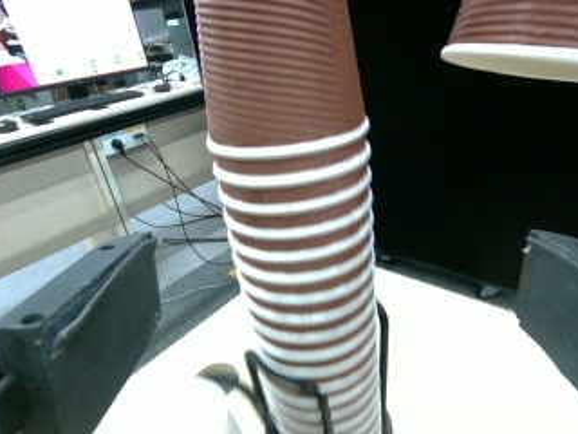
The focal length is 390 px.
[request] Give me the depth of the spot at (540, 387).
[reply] I'd estimate 13.4 inches.
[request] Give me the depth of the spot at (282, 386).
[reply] I'd estimate 10.0 inches.
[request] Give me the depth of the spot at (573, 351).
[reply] I'd estimate 2.9 inches.
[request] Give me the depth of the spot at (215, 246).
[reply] I'd estimate 72.1 inches.
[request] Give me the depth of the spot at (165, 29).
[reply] I'd estimate 151.5 inches.
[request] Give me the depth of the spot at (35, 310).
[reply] I'd estimate 2.5 inches.
